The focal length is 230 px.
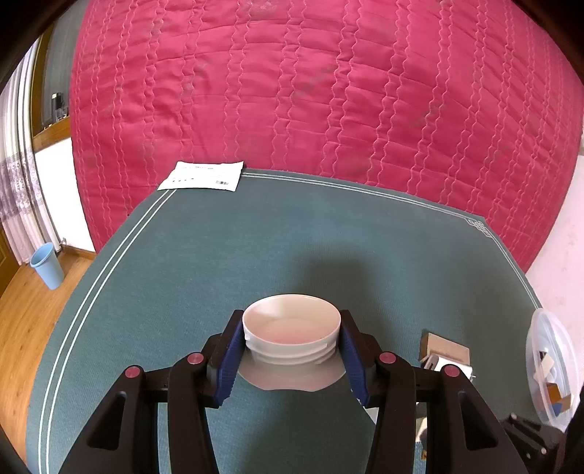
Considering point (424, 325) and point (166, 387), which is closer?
point (166, 387)

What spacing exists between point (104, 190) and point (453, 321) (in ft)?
2.618

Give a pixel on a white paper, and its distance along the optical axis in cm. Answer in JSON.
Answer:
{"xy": [203, 175], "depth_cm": 37.5}

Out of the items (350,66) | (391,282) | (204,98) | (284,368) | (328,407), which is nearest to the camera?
(284,368)

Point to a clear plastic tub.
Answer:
(551,368)

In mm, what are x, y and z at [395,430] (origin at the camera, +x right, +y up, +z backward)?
(27, -46, -41)

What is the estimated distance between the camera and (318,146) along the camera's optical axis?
40.5cm

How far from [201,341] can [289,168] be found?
0.371 metres

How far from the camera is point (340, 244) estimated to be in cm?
28.5

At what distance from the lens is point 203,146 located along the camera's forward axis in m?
0.403

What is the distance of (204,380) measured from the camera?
0.067 metres

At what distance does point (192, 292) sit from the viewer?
202 millimetres

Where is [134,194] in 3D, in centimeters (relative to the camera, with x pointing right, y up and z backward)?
(-40.6, 15.7, -45.6)

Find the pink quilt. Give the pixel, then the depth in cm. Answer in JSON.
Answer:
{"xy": [310, 91], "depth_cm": 33.6}

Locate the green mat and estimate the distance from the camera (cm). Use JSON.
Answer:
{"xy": [219, 255], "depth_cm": 24.4}

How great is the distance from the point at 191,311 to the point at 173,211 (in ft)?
0.595

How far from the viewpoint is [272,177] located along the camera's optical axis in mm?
406

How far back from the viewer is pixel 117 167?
0.410 meters

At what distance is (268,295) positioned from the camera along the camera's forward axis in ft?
0.702

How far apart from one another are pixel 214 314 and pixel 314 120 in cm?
37.8

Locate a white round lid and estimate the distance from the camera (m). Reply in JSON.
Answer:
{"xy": [291, 328], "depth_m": 0.107}

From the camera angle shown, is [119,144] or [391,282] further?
[119,144]
